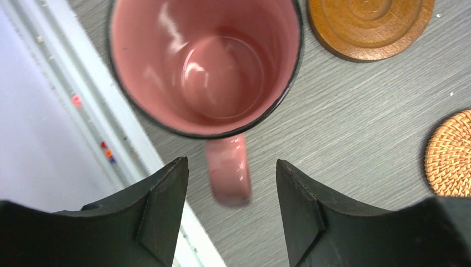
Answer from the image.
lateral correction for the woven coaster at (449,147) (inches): right 7.9
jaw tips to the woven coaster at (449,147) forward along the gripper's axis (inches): 2.0
